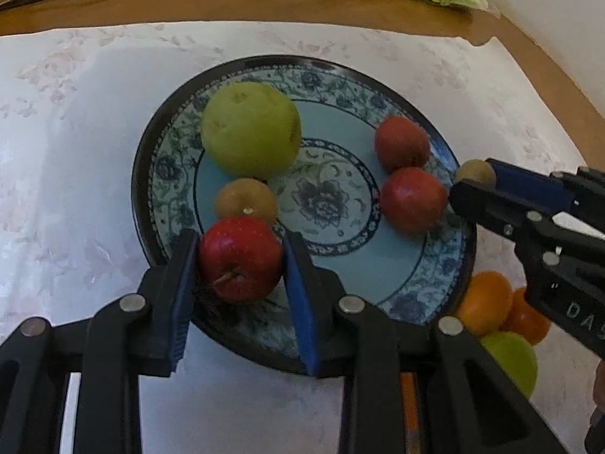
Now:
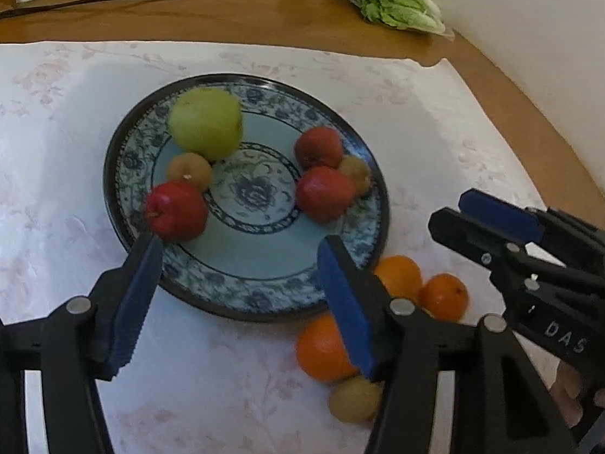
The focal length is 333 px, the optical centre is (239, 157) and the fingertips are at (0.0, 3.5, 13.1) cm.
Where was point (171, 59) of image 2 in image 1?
[203, 40]
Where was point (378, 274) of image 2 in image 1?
[470, 294]
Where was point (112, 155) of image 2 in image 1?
[142, 163]
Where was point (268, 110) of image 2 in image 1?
[328, 98]
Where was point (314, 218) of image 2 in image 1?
[400, 230]
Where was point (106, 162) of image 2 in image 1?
[135, 172]
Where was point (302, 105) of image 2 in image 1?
[366, 90]
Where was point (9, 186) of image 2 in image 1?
[14, 206]
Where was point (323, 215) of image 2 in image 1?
[411, 226]
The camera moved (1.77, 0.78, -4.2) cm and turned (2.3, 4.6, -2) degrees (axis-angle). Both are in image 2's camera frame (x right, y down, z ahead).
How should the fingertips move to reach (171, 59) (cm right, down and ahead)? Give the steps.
Same point in image 1: (203, 40)
Lens distortion: too large to triangulate
Depth ≈ 28.1 cm
Right of the camera ≈ -6.0 cm
Down from the camera ≈ -8.7 cm
From the fingertips = (right, down, depth) − fingertips = (-6.0, -8.7, 28.1) − (0.0, 3.5, 13.1) = (-6.0, -12.2, 15.0) cm
Between the fingers? no
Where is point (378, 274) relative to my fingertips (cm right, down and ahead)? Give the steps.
Same point in image 1: (470, 294)
Lens distortion: too large to triangulate
Depth ≈ 16.2 cm
Right of the camera ≈ 7.6 cm
Down from the camera ≈ 6.3 cm
From the fingertips = (right, down, depth) − fingertips = (7.6, 6.3, 16.2) − (0.0, 3.5, 13.1) = (7.6, 2.8, 3.1) cm
Between the fingers? no
